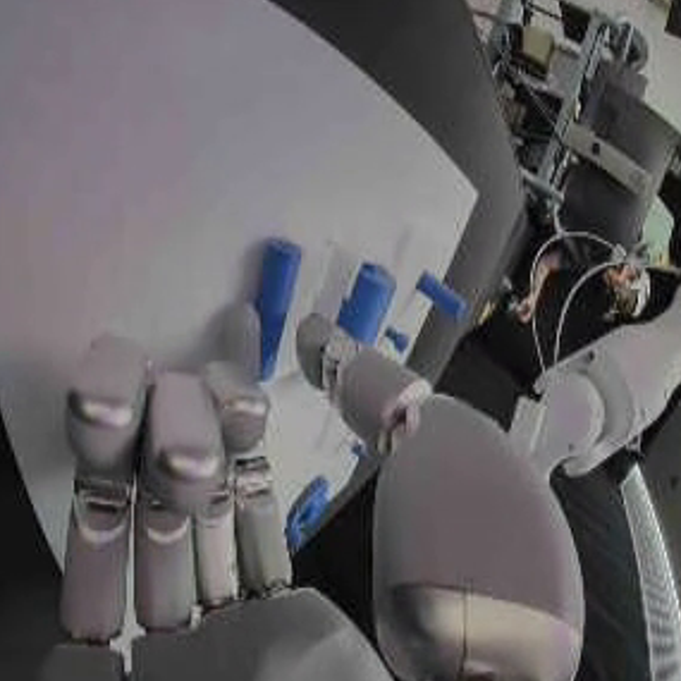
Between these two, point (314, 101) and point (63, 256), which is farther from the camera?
point (314, 101)

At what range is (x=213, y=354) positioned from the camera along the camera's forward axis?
0.431 feet

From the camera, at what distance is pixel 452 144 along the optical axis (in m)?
0.23

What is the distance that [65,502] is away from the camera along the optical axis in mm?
93

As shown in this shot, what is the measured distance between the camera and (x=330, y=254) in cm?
16.7

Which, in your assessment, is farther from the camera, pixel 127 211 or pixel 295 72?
pixel 295 72

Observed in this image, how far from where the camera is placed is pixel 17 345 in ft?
0.20

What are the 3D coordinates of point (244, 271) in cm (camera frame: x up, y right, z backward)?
(2.3, -3.8, -12.6)

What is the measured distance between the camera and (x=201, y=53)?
7.4 centimetres

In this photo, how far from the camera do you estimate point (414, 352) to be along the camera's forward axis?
1.393ft

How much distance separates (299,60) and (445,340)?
0.51 m

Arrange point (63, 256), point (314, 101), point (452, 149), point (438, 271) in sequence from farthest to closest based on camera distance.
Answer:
point (438, 271) → point (452, 149) → point (314, 101) → point (63, 256)

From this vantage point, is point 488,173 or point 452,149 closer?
point 452,149

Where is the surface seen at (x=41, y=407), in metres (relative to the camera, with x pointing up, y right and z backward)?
(-0.014, -0.098, -0.074)

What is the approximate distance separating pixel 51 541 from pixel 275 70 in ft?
0.59

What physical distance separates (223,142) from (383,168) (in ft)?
0.33

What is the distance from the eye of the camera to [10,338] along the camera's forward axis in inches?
2.35

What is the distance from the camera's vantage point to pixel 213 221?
0.10m

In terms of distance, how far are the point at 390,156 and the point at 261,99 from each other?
92 millimetres

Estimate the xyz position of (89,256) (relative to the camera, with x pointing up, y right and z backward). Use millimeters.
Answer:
(22, -71, -74)

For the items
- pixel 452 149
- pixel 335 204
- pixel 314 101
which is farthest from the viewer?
pixel 452 149
